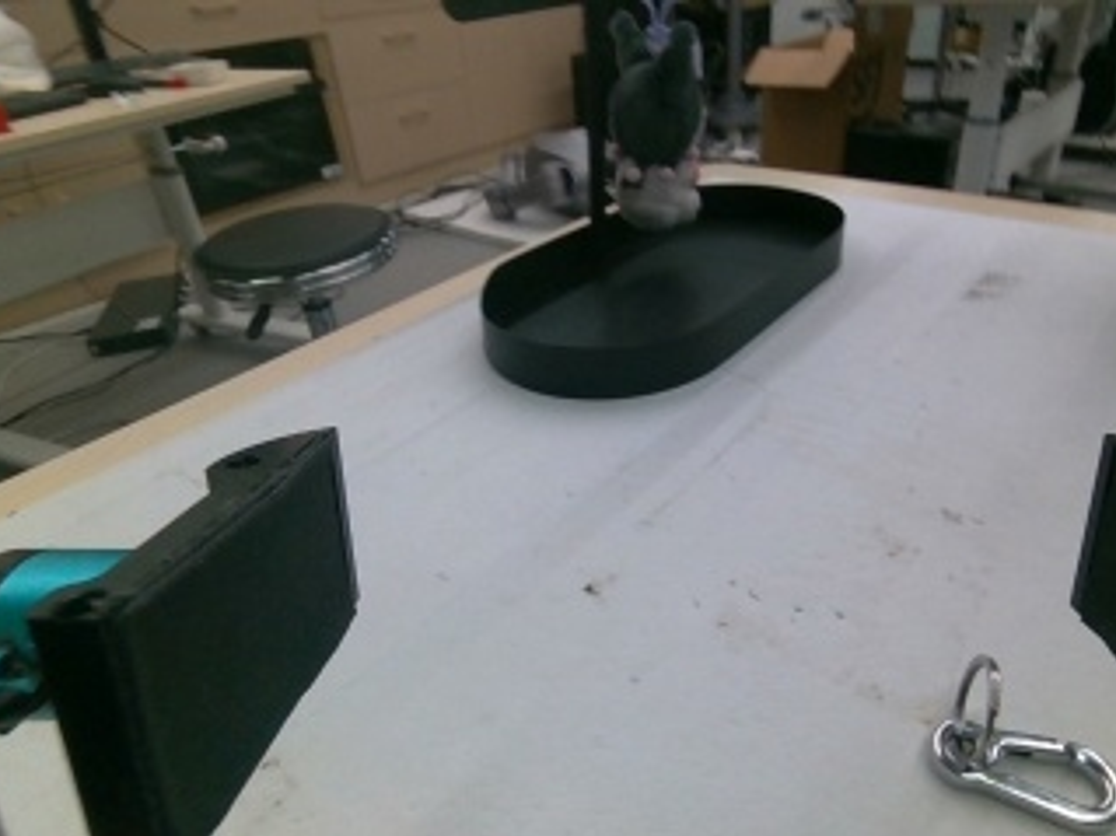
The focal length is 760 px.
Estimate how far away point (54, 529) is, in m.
0.32
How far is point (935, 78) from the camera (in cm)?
339.3
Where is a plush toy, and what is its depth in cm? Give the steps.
Pixel: (655, 92)
Endpoints: (610, 120), (701, 120)
Size in the image = 701 - 610 = 91 px
Physical size ~ 5.7 cm
Distance = focal length * physical size / size in the image = 760 * 5.7 / 91 = 47.6 cm
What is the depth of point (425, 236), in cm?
257.8
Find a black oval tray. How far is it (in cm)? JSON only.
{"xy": [624, 306], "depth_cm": 48.3}
